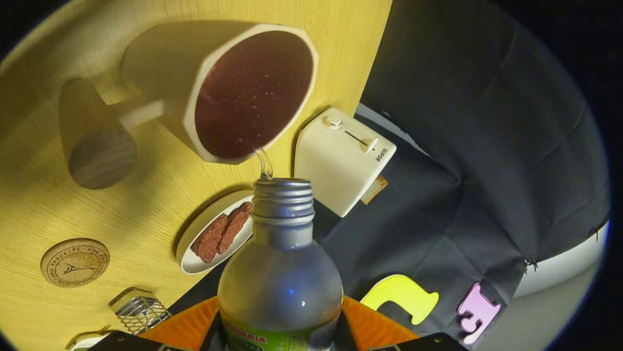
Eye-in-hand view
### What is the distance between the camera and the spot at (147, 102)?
0.055 meters

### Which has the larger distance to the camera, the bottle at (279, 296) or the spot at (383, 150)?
the spot at (383, 150)

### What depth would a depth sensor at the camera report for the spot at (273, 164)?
0.408 meters

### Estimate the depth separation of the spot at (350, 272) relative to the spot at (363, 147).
0.244 meters

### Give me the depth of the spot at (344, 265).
0.615 meters

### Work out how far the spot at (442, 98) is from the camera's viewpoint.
0.612 meters

